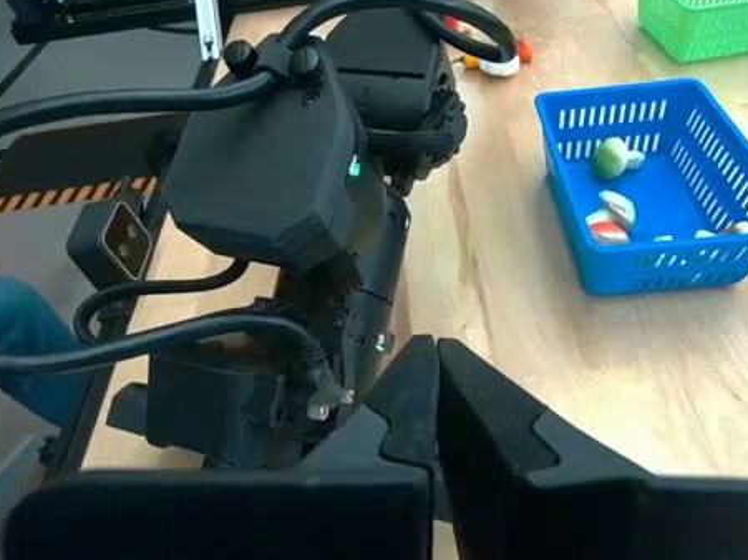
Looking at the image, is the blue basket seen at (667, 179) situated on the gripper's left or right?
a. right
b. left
a.
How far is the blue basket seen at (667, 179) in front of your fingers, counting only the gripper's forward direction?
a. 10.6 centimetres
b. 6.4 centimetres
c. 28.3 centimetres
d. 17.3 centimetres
c.
